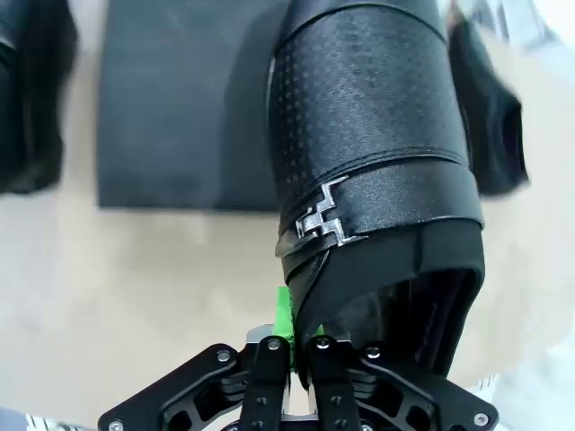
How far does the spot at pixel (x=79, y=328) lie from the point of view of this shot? 29.0 centimetres
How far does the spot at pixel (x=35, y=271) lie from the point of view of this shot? 27.7 centimetres
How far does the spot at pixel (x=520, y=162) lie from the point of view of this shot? 31.9 centimetres
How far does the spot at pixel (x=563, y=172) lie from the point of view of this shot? 49.2 centimetres
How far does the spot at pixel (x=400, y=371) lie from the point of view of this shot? 9.0 centimetres
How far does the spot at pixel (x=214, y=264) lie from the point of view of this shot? 32.8 centimetres
